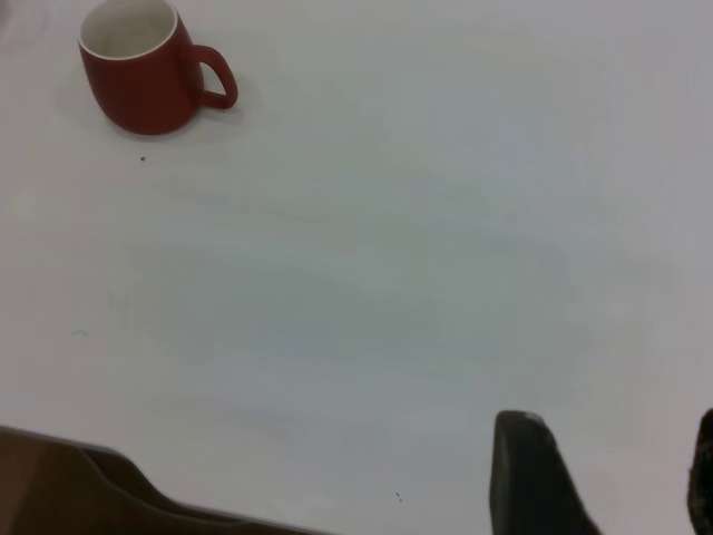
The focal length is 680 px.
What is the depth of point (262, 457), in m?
0.458
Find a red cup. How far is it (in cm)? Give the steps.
Location: (142, 60)
Endpoints: (90, 85), (192, 44)
Span in the image = √((192 − 90)² + (85 − 44)²) = 110 px
Actual span ≈ 9.1 cm
Depth = focal length × actual span / span in the image = 680 × 9.1 / 110 = 56.3 cm
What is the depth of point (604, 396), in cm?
47.2
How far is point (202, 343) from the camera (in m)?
0.500
